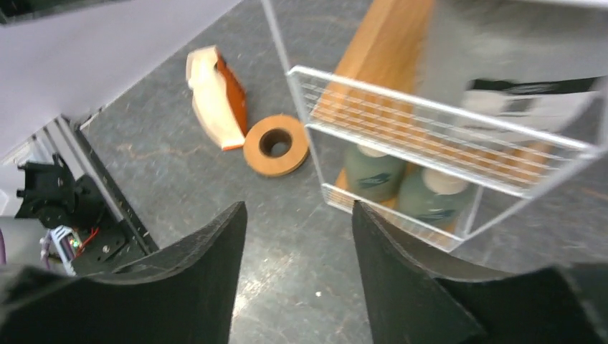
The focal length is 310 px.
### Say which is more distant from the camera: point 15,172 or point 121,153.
point 121,153

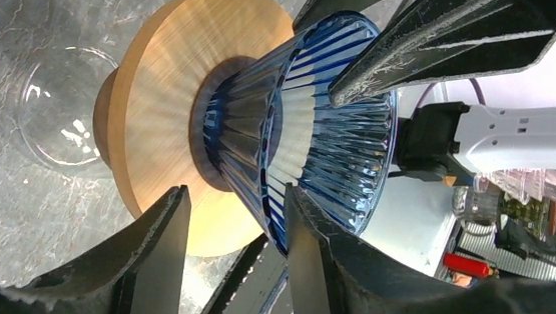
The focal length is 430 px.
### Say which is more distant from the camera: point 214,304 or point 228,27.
point 214,304

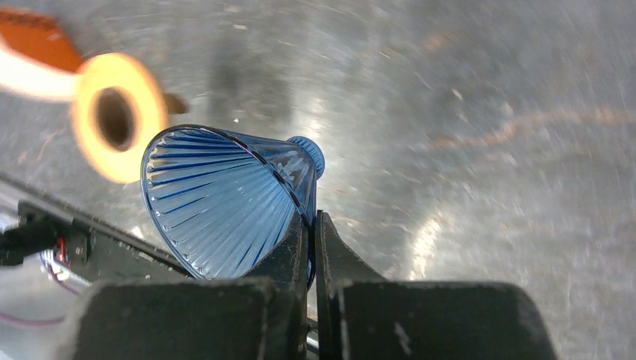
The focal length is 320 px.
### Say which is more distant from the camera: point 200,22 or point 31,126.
point 31,126

